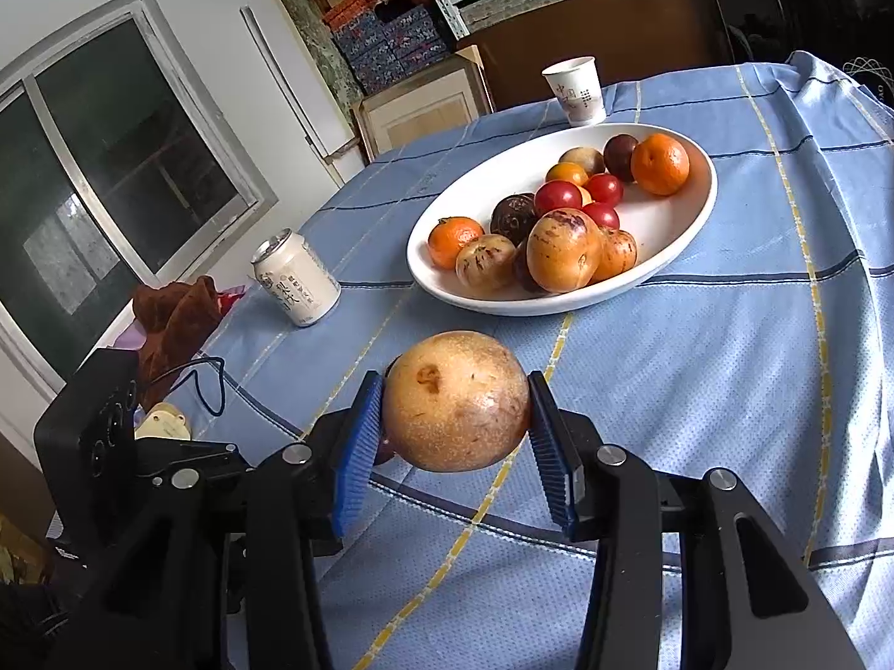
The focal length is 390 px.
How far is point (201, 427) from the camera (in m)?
0.333
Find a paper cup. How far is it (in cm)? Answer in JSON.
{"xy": [573, 81], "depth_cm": 42.4}
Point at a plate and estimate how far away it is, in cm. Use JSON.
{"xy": [661, 224], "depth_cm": 25.2}
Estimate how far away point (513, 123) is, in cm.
58.4
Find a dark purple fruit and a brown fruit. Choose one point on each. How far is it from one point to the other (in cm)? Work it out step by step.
Dark purple fruit: pixel (619, 149), depth ≈ 29.4 cm
Brown fruit: pixel (454, 394), depth ≈ 10.2 cm
Offset in the image plane ≈ 19.8 cm
Depth offset = 29.4 − 10.2 = 19.2 cm
Straight-line distance = √(offset in the image plane² + depth offset²) = √(19.8² + 19.2²) = 27.6 cm
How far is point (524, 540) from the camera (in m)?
0.146
